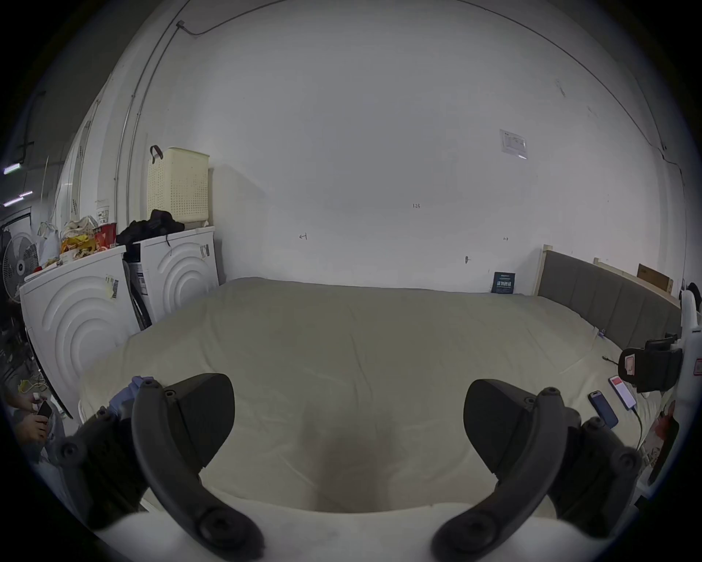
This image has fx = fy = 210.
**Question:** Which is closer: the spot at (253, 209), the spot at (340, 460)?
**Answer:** spot at (340, 460)

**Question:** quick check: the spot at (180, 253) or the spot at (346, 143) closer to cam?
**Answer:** spot at (180, 253)

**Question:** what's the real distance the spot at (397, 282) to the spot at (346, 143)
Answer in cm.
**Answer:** 85.7

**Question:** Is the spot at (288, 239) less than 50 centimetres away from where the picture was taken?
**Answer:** no

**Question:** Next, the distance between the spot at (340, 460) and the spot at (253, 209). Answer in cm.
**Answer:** 131.9

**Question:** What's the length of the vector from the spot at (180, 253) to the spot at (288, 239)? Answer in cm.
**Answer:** 63.9

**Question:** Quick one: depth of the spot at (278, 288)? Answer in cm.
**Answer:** 105.3

